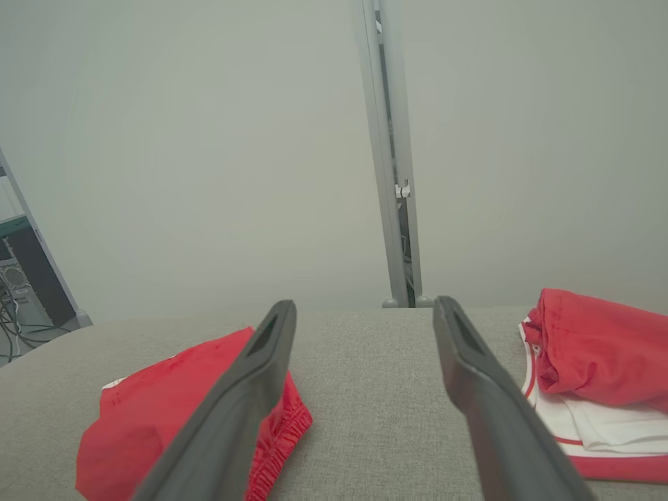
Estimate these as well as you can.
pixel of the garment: [144, 411]
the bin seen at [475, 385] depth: No bin in view
